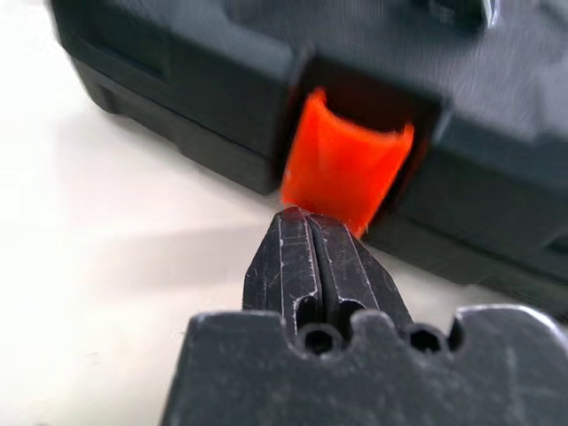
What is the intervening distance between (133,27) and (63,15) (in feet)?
0.088

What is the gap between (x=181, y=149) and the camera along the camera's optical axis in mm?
131

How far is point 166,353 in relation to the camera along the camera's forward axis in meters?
0.099

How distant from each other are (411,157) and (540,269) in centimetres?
4.9

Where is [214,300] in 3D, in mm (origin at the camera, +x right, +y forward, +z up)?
(-21, 107, -28)

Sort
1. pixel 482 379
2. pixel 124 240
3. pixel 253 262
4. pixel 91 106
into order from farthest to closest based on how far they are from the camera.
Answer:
pixel 91 106 > pixel 124 240 > pixel 253 262 > pixel 482 379

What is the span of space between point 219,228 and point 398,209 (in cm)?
5.9

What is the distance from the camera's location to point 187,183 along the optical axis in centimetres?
13.0

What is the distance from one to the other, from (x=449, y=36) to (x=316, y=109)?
50 millimetres

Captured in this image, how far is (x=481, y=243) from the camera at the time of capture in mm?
96

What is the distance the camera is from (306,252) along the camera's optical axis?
7.0cm

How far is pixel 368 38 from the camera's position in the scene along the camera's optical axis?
0.093 meters

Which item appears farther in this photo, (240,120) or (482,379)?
(240,120)

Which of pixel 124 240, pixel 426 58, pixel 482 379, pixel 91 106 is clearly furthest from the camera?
pixel 91 106

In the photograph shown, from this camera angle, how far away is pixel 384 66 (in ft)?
0.286

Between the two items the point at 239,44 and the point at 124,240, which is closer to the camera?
the point at 239,44

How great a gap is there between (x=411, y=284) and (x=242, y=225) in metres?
0.060

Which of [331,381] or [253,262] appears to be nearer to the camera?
[331,381]

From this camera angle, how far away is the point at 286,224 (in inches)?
3.37

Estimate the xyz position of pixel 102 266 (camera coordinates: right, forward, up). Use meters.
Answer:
(-0.057, 0.110, -0.018)

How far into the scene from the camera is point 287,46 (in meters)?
0.086

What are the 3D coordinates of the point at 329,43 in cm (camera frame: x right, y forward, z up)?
(1.2, 8.9, 4.2)

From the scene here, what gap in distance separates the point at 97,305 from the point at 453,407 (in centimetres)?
10.0
